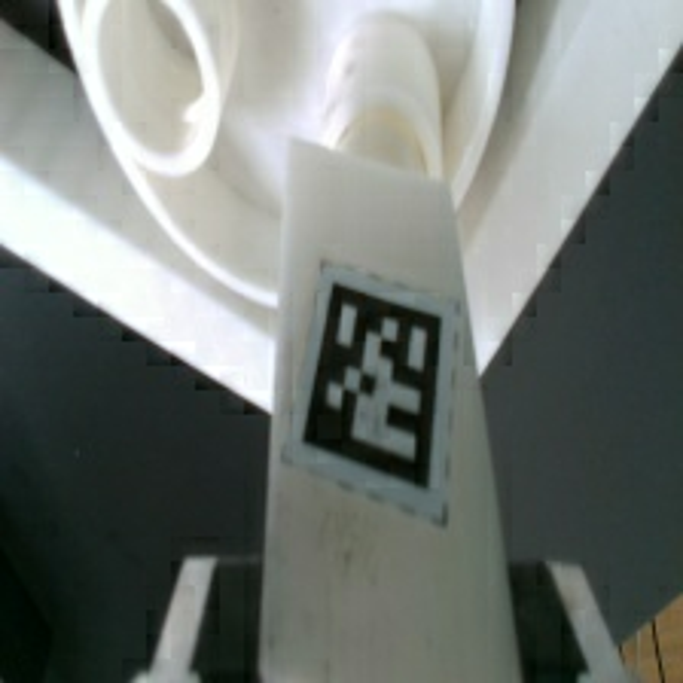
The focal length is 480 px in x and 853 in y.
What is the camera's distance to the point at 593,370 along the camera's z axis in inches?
7.14

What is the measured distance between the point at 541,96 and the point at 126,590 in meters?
0.27

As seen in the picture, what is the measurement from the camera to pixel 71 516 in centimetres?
25.4

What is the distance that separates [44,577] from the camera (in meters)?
0.28

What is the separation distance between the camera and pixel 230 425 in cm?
21.2

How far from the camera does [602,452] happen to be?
0.20 m

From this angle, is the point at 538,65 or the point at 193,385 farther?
the point at 193,385

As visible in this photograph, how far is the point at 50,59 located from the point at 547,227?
0.14 metres

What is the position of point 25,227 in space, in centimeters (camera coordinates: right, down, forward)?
(-9.0, -1.7, 13.5)

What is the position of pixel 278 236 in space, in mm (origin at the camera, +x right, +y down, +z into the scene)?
(-21, -17, 148)

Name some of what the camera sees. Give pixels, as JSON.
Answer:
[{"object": "leg", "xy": [367, 397]}]

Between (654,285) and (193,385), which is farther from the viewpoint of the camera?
(193,385)

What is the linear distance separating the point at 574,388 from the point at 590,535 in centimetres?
6.1

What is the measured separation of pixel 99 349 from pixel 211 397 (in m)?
0.05

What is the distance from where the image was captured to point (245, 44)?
130 millimetres

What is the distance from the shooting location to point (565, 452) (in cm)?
20.2

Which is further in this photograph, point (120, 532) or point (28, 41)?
point (120, 532)

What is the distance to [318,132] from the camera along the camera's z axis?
137 millimetres
